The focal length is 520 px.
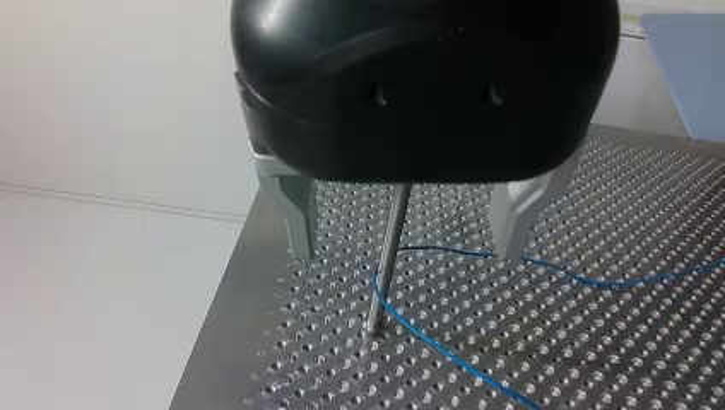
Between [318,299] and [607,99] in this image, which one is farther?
[607,99]

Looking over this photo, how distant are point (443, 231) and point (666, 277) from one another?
22.9cm

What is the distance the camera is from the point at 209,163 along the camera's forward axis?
143.3 cm

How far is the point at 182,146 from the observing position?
1405 millimetres

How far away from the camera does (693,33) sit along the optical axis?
1.15 m

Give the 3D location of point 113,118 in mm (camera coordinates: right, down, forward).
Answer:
(-667, -269, 1367)

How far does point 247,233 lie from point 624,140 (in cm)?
59.5

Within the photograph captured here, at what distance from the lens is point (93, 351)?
1153 millimetres

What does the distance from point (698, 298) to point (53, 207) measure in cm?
158.1

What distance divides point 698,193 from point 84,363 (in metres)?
1.19

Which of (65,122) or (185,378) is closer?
(185,378)

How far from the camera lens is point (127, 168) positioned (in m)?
1.46

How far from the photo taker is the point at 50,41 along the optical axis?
1249mm

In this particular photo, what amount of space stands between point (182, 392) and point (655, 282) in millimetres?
449

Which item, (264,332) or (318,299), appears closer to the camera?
(264,332)

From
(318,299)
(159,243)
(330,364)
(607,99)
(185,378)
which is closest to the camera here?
(185,378)

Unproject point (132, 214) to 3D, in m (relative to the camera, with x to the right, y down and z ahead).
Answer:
(-0.690, -0.020, 1.524)

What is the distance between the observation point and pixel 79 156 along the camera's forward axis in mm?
1442

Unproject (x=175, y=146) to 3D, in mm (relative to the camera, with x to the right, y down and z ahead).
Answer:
(-521, -203, 1406)

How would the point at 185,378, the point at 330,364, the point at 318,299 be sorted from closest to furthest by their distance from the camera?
the point at 185,378, the point at 330,364, the point at 318,299

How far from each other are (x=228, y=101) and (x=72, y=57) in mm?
381

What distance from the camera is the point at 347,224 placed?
527mm

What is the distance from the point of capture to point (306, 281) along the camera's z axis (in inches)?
17.89
